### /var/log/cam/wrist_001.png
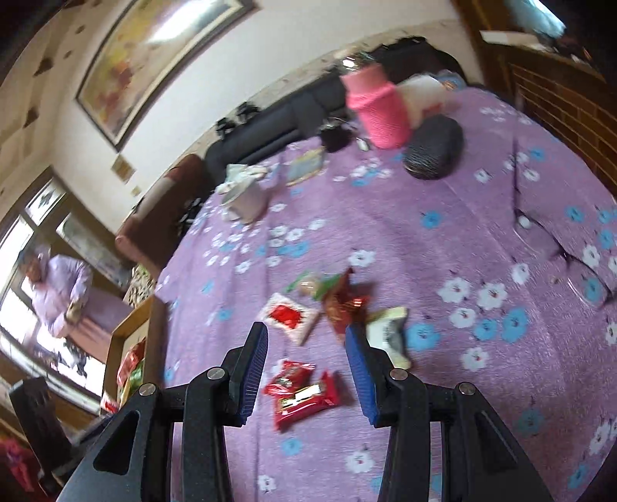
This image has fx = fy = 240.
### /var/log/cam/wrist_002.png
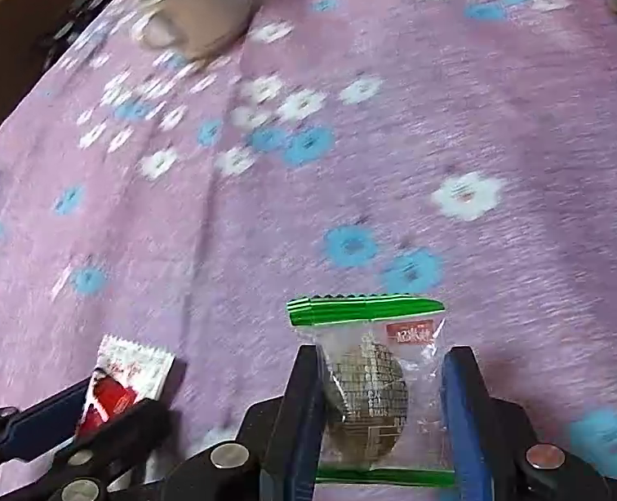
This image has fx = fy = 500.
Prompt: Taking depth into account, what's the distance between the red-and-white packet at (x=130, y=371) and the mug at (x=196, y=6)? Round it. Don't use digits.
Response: twenty-six centimetres

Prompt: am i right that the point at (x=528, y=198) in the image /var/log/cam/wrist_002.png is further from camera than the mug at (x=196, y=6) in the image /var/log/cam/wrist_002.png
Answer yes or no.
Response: no

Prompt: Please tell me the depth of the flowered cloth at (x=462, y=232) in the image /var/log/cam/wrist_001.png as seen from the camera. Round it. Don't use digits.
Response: nineteen centimetres

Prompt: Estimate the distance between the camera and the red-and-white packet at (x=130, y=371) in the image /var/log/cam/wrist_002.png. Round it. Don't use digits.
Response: nineteen centimetres

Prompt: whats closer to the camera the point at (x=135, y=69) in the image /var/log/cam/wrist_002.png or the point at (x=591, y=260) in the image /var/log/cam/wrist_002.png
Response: the point at (x=591, y=260) in the image /var/log/cam/wrist_002.png

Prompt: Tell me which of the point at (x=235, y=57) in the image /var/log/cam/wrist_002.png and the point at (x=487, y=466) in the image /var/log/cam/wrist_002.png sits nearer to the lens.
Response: the point at (x=487, y=466) in the image /var/log/cam/wrist_002.png

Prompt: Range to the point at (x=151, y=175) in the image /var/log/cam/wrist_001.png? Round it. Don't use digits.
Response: one hundred ninety-one centimetres

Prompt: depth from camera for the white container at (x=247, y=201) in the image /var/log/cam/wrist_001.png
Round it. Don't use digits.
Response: forty-one centimetres

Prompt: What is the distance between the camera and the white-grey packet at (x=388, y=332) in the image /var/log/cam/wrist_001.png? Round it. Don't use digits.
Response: sixteen centimetres

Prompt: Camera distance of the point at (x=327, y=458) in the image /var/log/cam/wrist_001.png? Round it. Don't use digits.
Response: fourteen centimetres

